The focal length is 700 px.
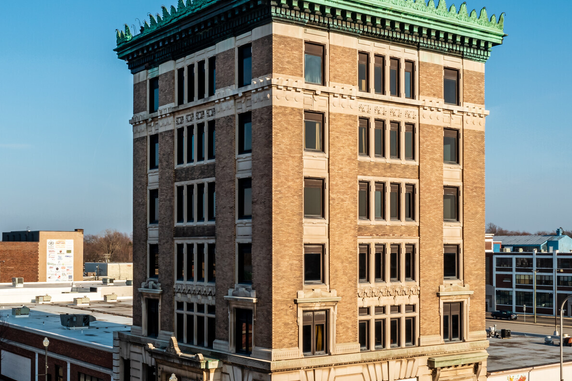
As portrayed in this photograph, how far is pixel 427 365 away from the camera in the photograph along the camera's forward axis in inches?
1499

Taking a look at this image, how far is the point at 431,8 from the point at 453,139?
750 centimetres

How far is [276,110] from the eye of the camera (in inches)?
1354

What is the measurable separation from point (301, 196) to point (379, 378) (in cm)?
1050

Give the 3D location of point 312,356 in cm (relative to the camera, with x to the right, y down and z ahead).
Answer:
(129, 819, 3416)

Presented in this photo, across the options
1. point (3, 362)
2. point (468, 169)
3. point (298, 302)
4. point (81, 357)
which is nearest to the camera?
point (298, 302)

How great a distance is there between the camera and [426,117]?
39719 millimetres

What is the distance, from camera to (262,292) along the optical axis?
112 feet

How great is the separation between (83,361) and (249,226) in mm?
22190

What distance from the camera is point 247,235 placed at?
35.7 meters

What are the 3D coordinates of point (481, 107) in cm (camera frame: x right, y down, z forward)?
(1171, -492, 4185)

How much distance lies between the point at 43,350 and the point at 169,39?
29703 millimetres

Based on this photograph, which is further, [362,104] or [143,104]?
[143,104]

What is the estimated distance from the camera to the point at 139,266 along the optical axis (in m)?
44.4

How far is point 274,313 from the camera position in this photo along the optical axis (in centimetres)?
3341

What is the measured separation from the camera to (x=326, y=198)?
35618 millimetres

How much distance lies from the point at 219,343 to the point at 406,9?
67.7 ft

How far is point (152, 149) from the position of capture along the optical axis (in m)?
44.5

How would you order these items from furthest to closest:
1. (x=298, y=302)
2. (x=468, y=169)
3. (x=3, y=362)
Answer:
(x=3, y=362) → (x=468, y=169) → (x=298, y=302)

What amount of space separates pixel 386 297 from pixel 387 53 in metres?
13.3

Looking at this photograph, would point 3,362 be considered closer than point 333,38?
No

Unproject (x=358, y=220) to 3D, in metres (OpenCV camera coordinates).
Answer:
(3.86, 1.58, 36.87)

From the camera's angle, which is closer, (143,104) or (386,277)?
(386,277)
